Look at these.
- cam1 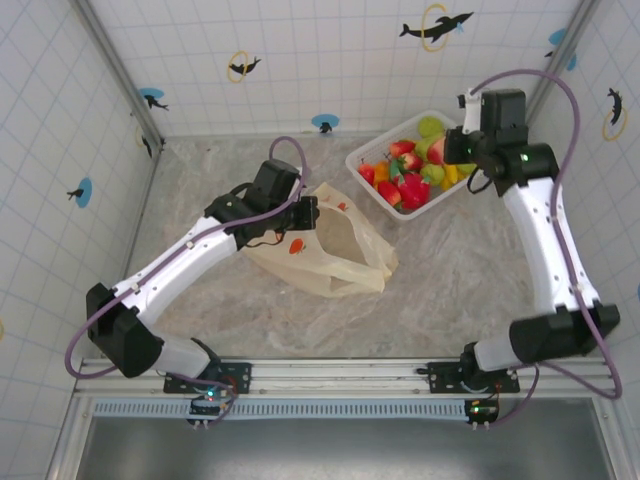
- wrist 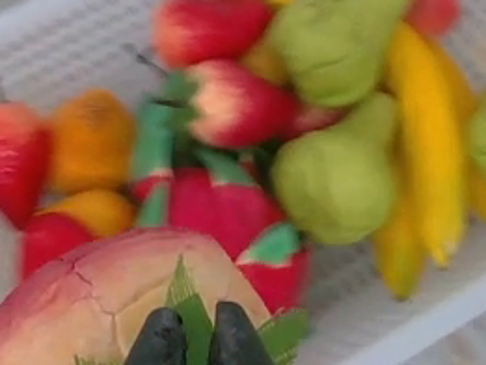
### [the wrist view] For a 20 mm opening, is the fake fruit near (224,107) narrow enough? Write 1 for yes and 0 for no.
0

